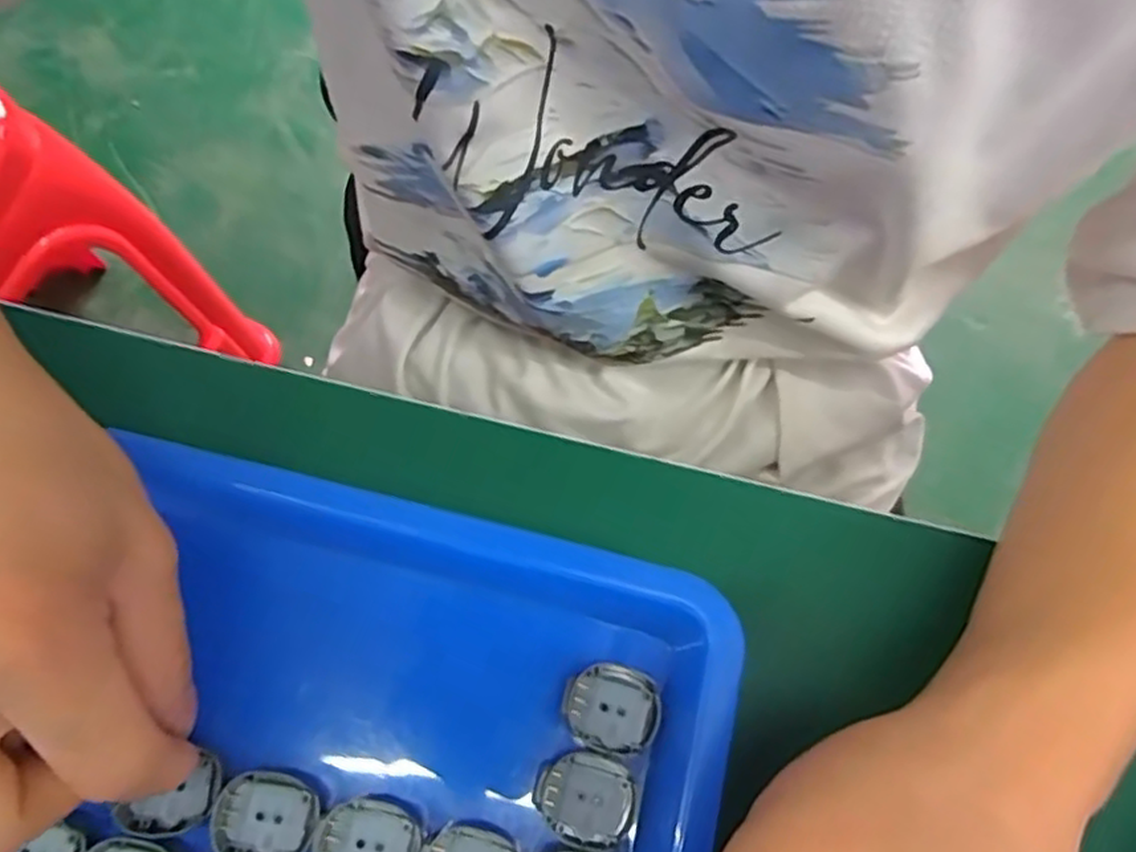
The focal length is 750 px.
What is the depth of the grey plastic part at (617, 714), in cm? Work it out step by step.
Edge pixels: (562, 709), (660, 709)
Physical span ≈ 2.9 cm
Span in pixels = 660 - 562 = 98 px
Distance from the camera = focal length × physical span / span in pixels = 750 × 2.9 / 98 = 22.2 cm
